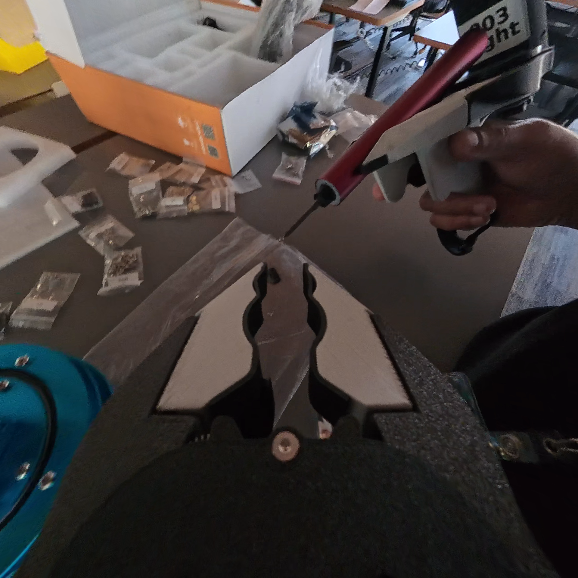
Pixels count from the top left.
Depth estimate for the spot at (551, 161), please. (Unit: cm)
approx. 17.5 cm

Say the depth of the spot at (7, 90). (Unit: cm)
approx. 91.2 cm

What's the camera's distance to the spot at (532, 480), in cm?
approx. 15.5 cm

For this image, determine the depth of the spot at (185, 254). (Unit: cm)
approx. 28.0 cm

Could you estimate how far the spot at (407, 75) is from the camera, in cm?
approx. 274.9 cm

